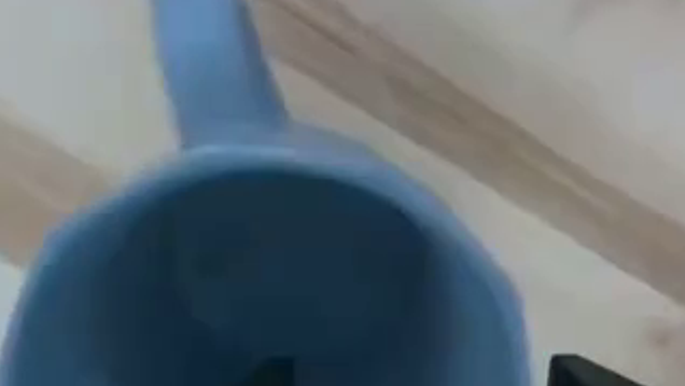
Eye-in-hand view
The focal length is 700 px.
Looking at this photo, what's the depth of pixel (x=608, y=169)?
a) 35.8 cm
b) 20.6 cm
b)
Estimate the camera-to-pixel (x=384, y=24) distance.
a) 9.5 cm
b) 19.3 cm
b)
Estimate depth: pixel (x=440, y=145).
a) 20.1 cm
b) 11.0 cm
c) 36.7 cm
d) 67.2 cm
a)
